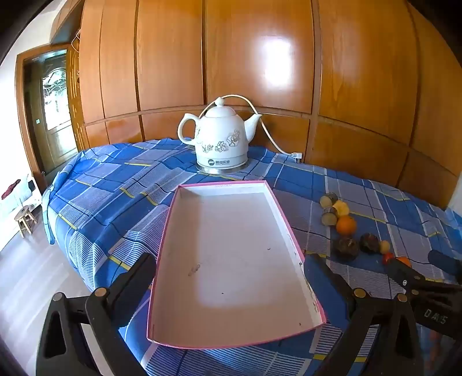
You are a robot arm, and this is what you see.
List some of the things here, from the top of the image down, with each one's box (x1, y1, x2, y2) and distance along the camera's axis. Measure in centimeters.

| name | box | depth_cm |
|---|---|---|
| white electric kettle | [178, 97, 262, 172] | 42.2 |
| silver kettle base | [196, 161, 248, 175] | 47.4 |
| yellow fruit | [332, 200, 350, 217] | 31.0 |
| orange fruit | [336, 215, 357, 236] | 27.0 |

